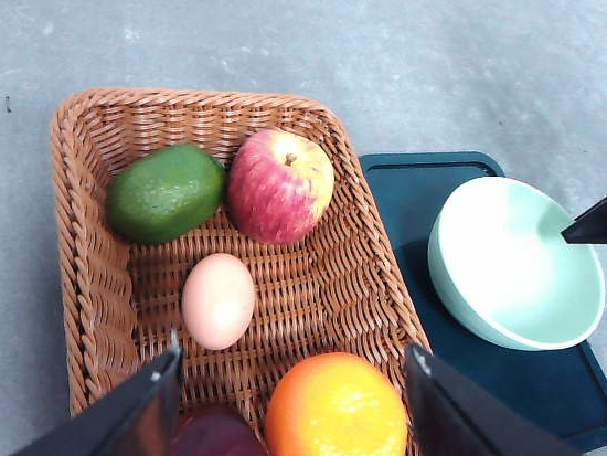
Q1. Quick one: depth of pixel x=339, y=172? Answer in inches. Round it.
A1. roughly 14 in

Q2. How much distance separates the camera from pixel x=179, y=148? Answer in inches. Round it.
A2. roughly 13 in

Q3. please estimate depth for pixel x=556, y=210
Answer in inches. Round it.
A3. roughly 16 in

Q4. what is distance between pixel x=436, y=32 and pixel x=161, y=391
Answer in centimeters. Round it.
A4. roughly 59 cm

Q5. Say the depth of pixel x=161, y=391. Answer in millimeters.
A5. roughly 105 mm

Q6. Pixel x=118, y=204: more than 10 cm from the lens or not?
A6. yes

